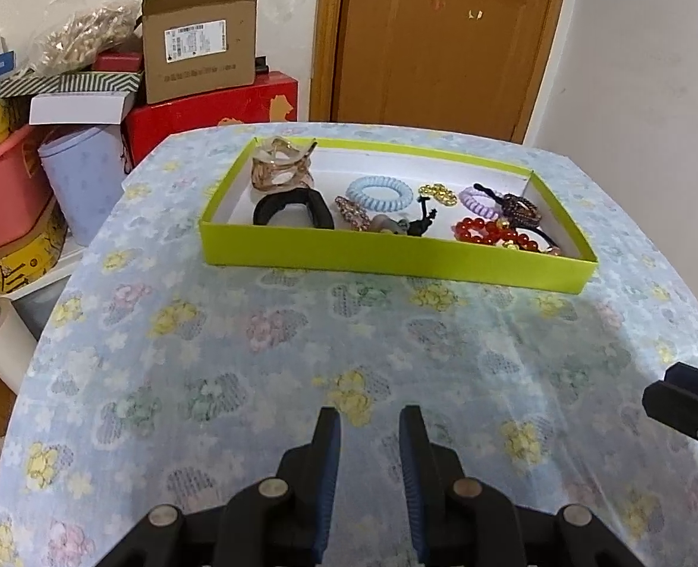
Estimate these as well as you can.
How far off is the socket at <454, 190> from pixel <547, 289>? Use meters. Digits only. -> No socket visible
Which of pixel <352, 456> and the wooden door at <445, 16> is the camera farther from? -> wooden door at <445, 16>
Point to the tablecloth, then give the depth in meters. -> <314, 343>, 0.192 metres
Where in the image do you see the lime-green box, and how far from the camera (in meters)? -> <391, 257>, 0.226 metres
Where in the image can you see a red box? -> <213, 109>
Work out how far pixel <620, 435> is from the camera's viewpoint. Use meters. Digits only. -> 0.155
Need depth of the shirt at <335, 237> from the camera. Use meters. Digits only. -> No shirt in this image
From where this photo was taken, how far away is pixel <544, 548>? Use meters. Digits only. -> 0.053
